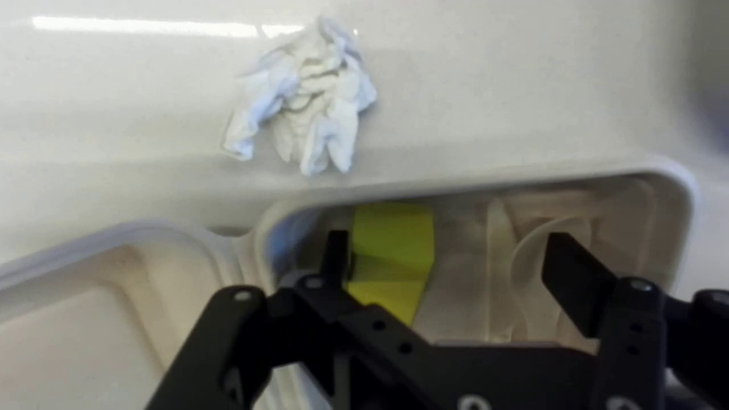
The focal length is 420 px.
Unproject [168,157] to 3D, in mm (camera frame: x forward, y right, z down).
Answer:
(159, -75, -19)

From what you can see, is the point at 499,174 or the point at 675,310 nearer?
the point at 675,310

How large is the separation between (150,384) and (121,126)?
0.110 metres

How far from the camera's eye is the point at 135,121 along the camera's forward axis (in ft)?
0.500

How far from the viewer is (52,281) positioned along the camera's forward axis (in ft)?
0.471

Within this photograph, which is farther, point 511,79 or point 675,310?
point 511,79

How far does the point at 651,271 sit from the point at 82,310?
207mm

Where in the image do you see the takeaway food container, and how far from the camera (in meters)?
(461, 290), 0.183 meters

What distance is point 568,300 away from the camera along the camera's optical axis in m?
0.143

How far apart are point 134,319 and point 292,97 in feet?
0.375

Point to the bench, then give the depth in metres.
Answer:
(512, 91), 0.149 metres

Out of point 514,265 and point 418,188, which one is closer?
point 418,188

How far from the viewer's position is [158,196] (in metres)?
0.166

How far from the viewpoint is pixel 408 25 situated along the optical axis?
5.46 inches

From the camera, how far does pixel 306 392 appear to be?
6.87 inches

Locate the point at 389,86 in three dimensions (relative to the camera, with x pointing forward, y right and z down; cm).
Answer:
(14.8, 0.8, -4.3)

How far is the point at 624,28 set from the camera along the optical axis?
0.457 ft

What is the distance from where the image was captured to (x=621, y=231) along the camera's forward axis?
0.504 feet

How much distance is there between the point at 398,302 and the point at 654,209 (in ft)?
0.308
